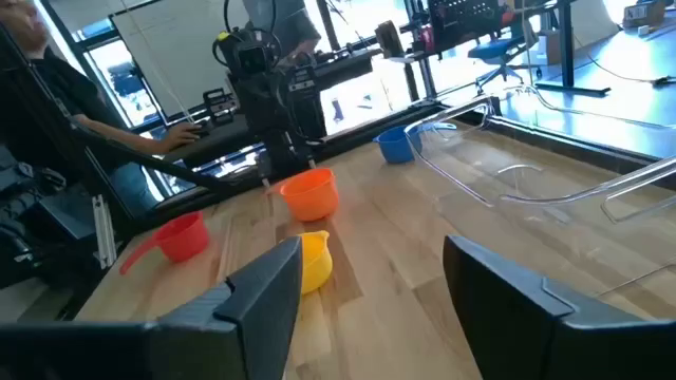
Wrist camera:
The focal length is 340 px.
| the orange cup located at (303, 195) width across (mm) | 75 |
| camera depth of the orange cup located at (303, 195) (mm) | 499 |
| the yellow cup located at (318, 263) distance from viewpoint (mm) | 368 |
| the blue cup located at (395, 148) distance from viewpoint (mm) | 597 |
